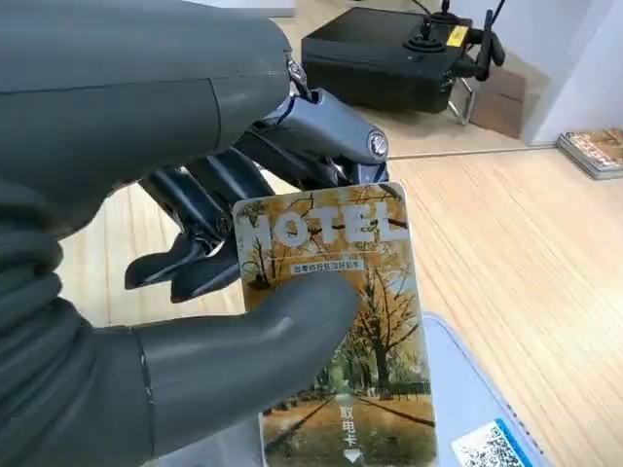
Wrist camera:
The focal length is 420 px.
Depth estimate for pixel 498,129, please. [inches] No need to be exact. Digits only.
16
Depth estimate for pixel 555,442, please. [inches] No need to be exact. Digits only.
7
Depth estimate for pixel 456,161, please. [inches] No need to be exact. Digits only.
14
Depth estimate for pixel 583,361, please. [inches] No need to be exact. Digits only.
8
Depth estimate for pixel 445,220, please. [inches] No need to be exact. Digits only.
11
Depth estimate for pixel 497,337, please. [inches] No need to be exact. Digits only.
8
